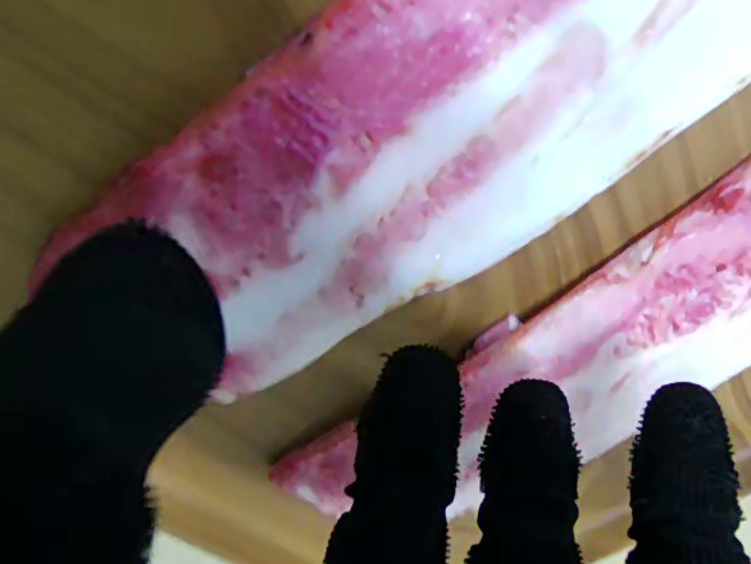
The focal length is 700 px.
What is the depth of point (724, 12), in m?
0.124
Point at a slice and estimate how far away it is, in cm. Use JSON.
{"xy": [481, 86], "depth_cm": 12.5}
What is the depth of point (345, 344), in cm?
17.2
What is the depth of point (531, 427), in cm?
12.9
